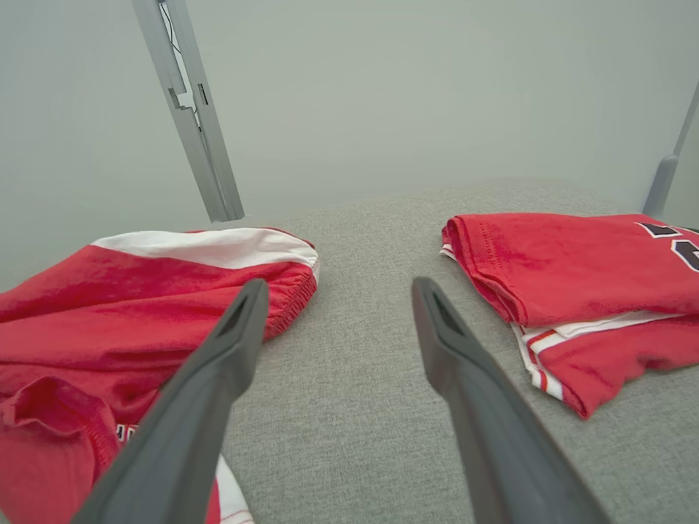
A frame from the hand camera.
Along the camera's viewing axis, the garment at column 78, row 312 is 213 millimeters out.
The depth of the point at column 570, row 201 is 417 millimeters.
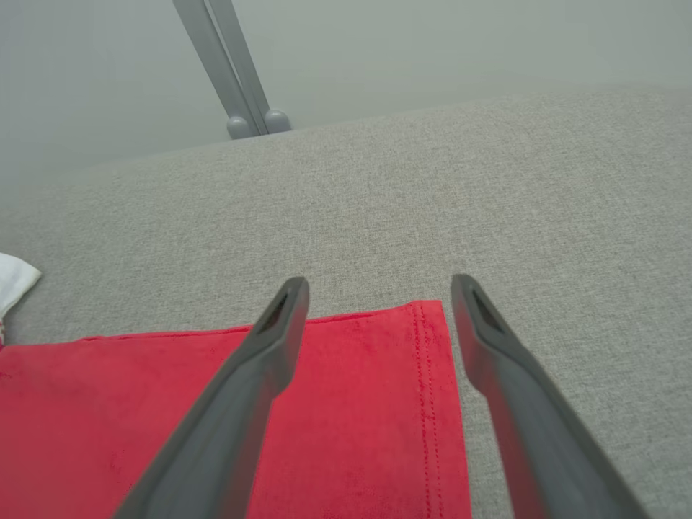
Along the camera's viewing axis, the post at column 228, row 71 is 566 millimeters out.
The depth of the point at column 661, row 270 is 191 millimeters.
